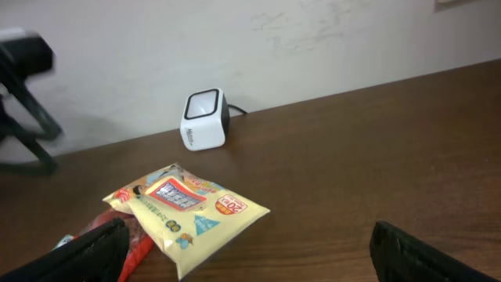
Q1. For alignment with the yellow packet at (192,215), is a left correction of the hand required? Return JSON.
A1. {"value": true}

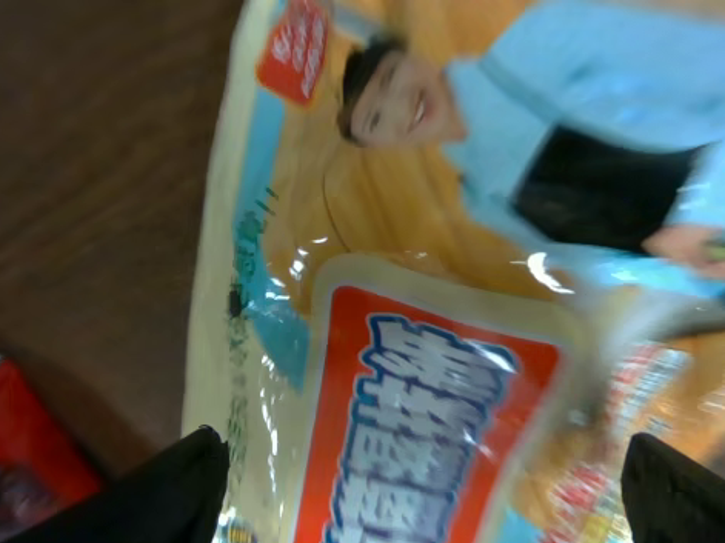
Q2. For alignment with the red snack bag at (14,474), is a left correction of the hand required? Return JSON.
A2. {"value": true}

